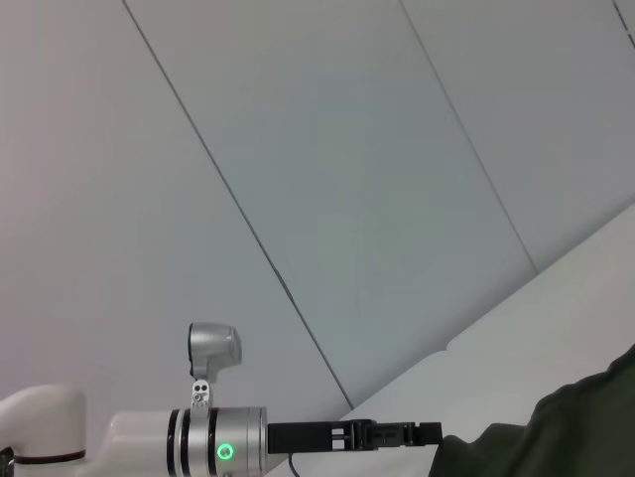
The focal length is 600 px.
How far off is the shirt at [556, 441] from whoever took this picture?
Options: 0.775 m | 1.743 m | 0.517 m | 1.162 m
0.517 m
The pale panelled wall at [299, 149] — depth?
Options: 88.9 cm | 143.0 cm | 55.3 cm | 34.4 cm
88.9 cm
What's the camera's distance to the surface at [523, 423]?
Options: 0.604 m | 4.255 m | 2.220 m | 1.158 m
0.604 m
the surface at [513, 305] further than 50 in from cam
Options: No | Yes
No
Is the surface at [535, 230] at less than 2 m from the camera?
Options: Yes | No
Yes
